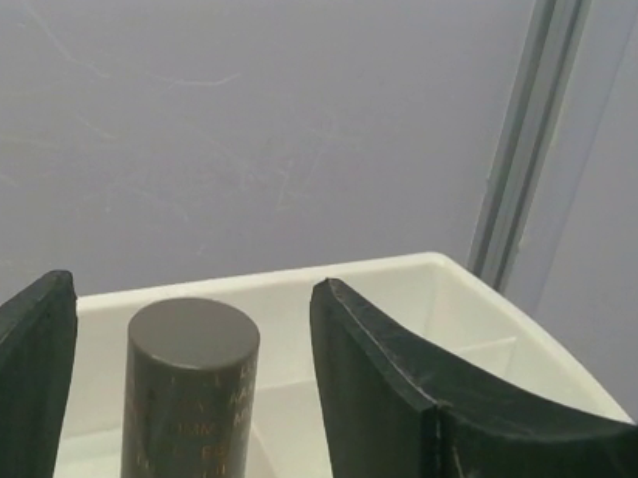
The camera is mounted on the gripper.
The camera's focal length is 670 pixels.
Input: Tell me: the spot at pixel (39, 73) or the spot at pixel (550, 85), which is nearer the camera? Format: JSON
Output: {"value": "spot at pixel (39, 73)"}
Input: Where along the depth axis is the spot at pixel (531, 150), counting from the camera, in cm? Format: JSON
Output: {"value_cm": 63.2}
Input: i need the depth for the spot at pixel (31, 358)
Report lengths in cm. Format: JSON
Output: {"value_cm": 10.6}
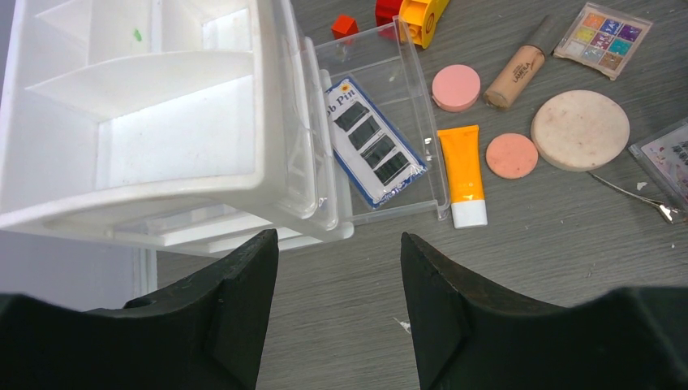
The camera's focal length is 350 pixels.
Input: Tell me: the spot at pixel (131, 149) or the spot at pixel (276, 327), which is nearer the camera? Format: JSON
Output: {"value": "spot at pixel (131, 149)"}
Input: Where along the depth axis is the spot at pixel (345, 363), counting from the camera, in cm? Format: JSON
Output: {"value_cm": 38.7}
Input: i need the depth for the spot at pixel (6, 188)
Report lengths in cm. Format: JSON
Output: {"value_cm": 21.3}
